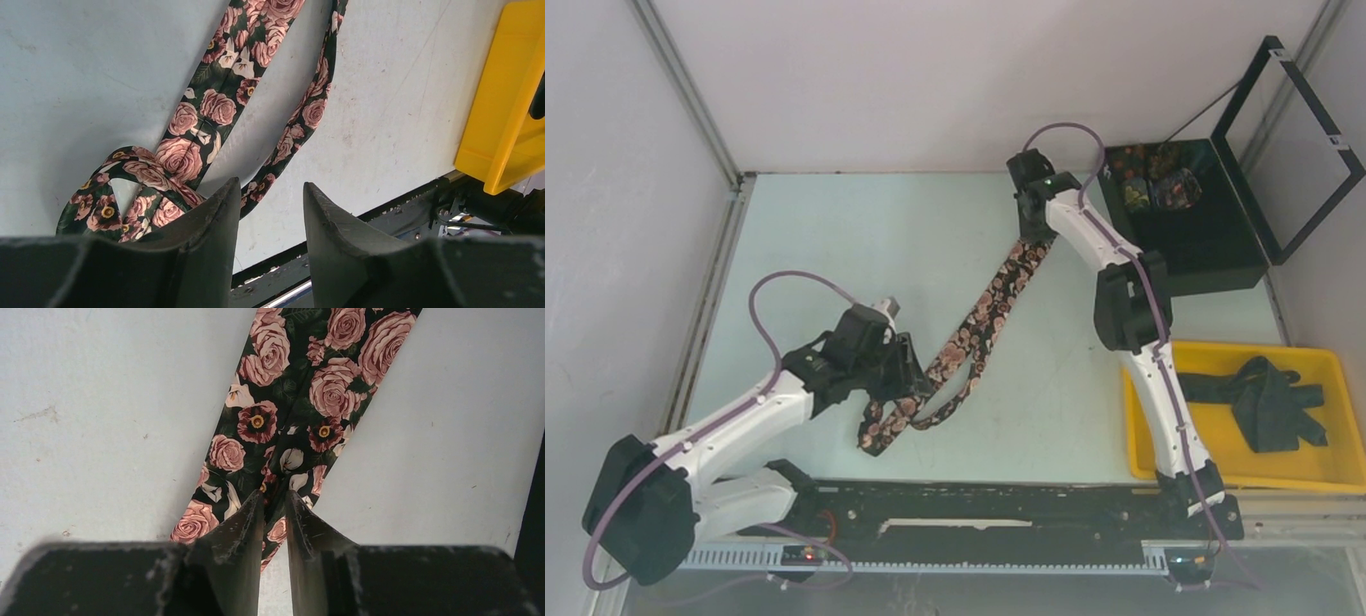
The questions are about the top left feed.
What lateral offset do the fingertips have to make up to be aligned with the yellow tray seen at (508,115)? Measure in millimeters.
288 mm to the right
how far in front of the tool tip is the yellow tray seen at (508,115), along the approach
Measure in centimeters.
approximately 16.7 cm
